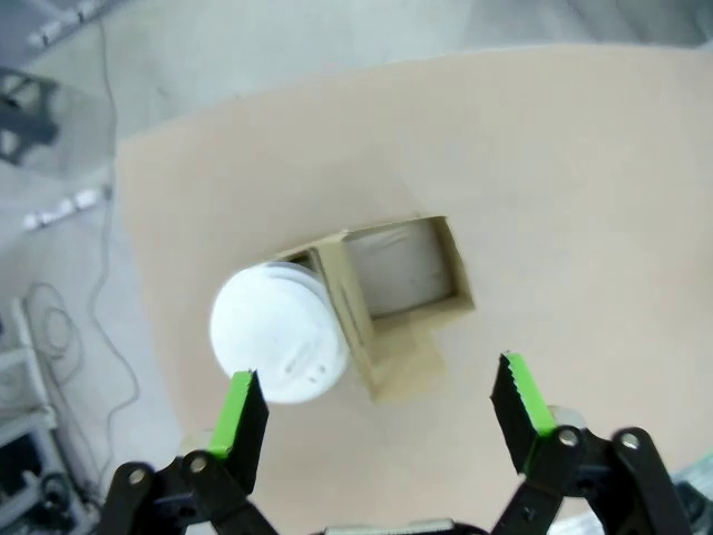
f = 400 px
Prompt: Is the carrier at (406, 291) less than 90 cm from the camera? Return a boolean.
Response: True

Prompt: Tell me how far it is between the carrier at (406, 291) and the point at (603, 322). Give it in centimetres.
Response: 23.6

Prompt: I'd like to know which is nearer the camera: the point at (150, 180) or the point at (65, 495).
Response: point at (150, 180)

